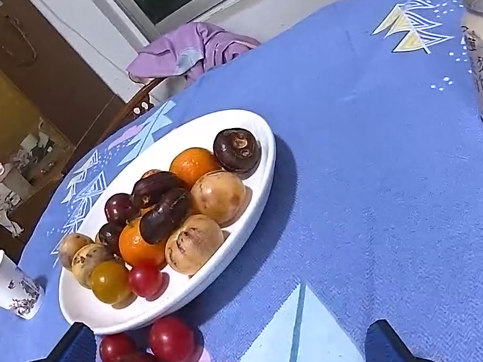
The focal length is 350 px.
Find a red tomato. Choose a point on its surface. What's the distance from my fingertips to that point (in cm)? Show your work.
Where the fingertips would meet: pixel (235, 324), depth: about 12.9 cm
Red tomato: pixel (145, 280), depth: about 26.2 cm
Forward = object depth - fingertip depth = 26.2 - 12.9 = 13.3 cm
Right of the fingertips: about -6.7 cm
Down from the fingertips: about 0.4 cm
Total distance = sqrt(forward^2 + right^2 + down^2) = sqrt(13.3^2 + (-6.7)^2 + 0.4^2) = 14.9 cm
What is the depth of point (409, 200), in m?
0.202
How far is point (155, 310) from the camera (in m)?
0.215
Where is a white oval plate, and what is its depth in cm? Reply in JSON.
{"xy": [80, 306], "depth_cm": 29.9}
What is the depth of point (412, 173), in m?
0.213
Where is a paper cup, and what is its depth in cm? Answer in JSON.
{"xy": [4, 282], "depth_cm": 37.6}
